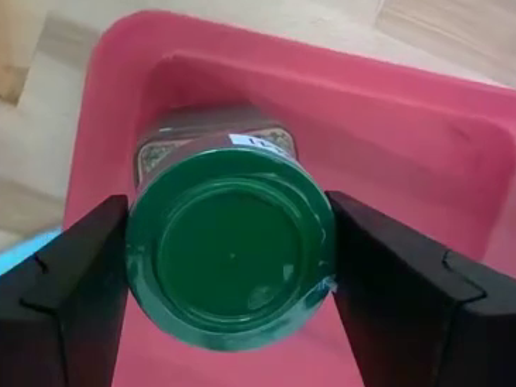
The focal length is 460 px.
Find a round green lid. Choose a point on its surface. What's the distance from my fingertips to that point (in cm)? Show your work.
Where the fingertips would meet: pixel (235, 218), depth ≈ 10.9 cm
Round green lid: pixel (230, 242), depth ≈ 9.3 cm
Ahead = object depth - fingertip depth = 9.3 - 10.9 = -1.6 cm
Right of the fingertips ≈ -0.3 cm
Down from the fingertips ≈ 0.2 cm
Straight-line distance = √(ahead² + right² + down²) = √((-1.6)² + (-0.3)² + 0.2²) = 1.6 cm
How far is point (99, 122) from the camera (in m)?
0.200
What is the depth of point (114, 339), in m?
0.087
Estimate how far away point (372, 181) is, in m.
0.202
